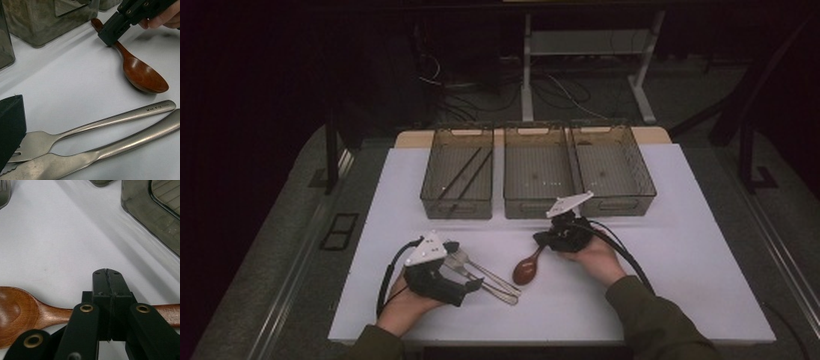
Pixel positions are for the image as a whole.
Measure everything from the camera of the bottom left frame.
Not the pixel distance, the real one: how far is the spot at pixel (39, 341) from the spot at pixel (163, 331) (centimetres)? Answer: about 4.1 cm
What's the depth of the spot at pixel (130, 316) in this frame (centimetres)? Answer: about 6.7 cm
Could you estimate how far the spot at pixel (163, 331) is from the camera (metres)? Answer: about 0.054 m
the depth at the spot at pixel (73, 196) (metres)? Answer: about 0.172 m
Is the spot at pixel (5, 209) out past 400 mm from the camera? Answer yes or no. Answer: no
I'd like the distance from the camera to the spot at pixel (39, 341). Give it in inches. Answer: about 2.1 in
